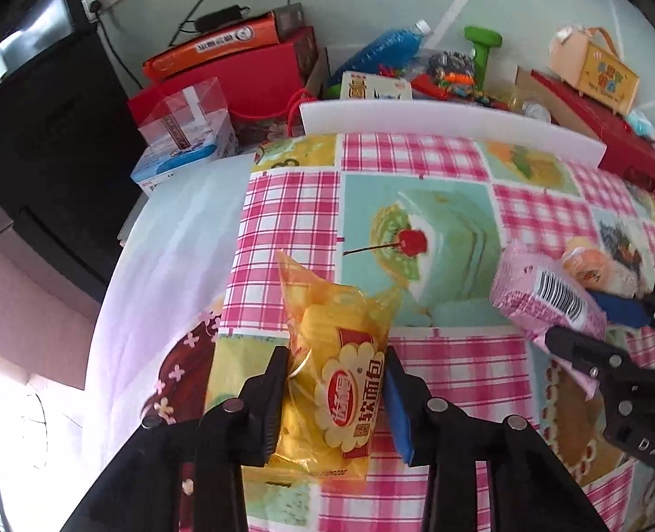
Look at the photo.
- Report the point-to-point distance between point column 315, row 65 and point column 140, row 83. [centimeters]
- Around 40.1cm, point to point.
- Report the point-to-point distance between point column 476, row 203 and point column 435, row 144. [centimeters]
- Around 7.0cm, point to point.
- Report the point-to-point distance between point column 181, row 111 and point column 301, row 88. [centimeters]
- Around 16.3cm, point to point.
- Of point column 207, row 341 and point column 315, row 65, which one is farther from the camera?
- Point column 315, row 65, by depth.
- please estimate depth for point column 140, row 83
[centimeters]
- Estimated at 39.9cm.
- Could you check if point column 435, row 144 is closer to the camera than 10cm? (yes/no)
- No.
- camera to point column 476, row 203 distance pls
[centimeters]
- Around 18.4cm.
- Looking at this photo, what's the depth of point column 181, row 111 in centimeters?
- About 25.9cm.
